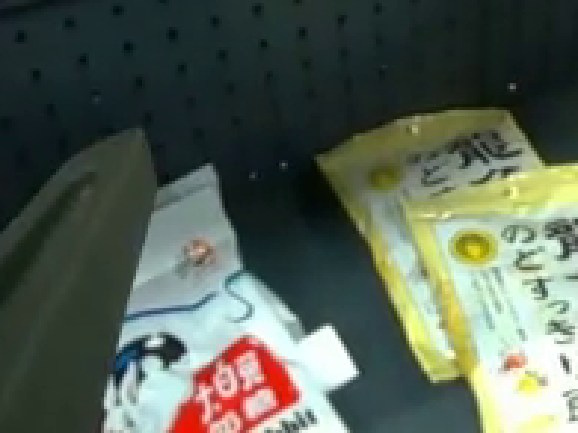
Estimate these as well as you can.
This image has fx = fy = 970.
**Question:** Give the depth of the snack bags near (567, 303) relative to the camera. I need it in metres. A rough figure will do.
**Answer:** The snack bags near (567, 303) is at a depth of 0.51m.

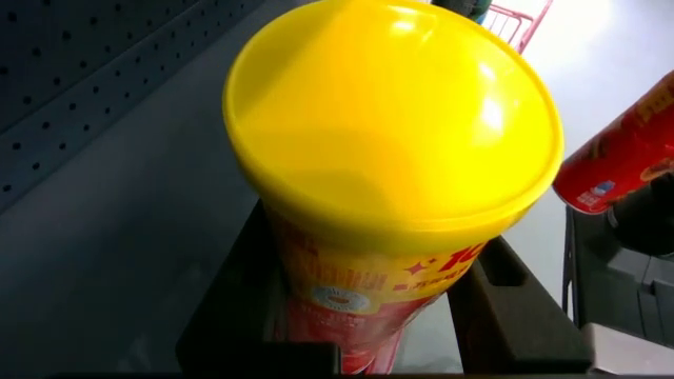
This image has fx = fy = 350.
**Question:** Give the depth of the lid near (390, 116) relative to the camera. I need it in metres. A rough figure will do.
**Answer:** The lid near (390, 116) is at a depth of 0.06m.

